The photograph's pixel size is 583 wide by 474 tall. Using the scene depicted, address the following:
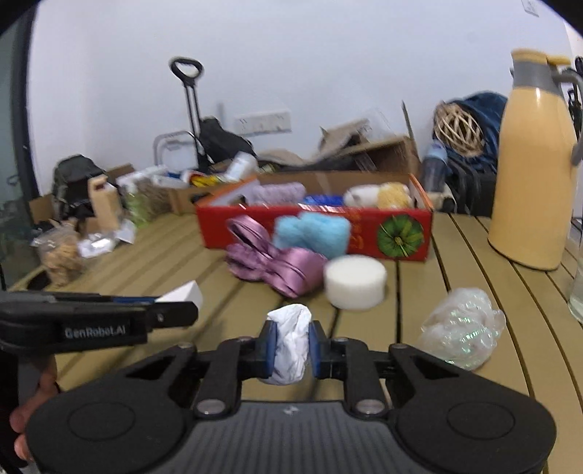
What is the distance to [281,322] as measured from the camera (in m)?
0.14

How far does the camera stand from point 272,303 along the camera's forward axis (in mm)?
275

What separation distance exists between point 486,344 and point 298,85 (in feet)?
3.60

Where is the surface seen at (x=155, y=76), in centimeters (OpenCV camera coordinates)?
(-70.6, -96.1, 101.8)

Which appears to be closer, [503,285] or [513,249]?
[503,285]

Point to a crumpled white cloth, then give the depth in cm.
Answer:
[292,346], 13.1 cm

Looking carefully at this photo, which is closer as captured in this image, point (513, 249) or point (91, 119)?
point (513, 249)

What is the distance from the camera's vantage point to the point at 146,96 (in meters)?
1.08

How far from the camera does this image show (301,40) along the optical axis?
0.81m

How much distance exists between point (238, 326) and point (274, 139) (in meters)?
1.01

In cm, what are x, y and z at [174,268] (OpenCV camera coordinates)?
(-16.9, 0.8, 36.4)

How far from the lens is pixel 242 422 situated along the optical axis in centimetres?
5.0

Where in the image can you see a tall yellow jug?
(532, 164)

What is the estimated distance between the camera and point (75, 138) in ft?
4.18

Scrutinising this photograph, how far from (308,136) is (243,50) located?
50.5 cm

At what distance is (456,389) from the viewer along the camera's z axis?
56mm

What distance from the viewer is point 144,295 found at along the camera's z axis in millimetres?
310

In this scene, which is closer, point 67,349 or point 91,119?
point 67,349

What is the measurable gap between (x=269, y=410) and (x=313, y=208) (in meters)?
0.29
